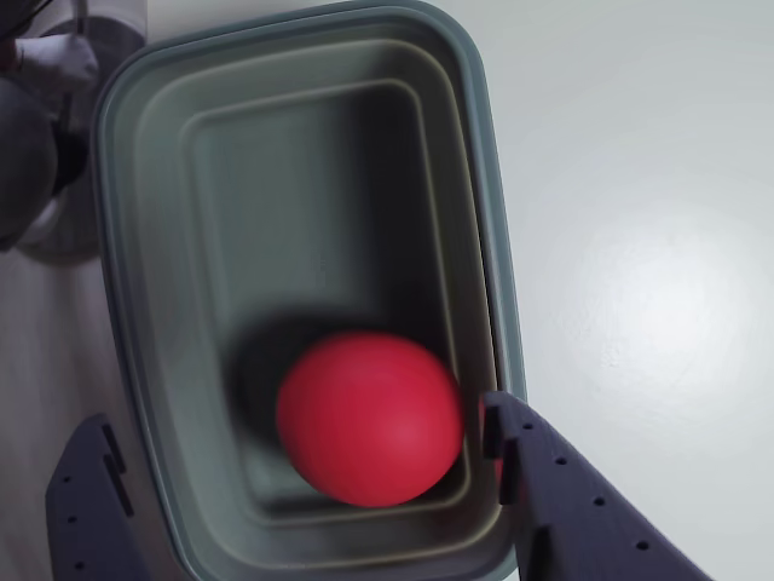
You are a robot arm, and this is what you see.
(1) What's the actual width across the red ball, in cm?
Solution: 5.9 cm
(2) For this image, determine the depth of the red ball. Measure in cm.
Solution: 19.5 cm
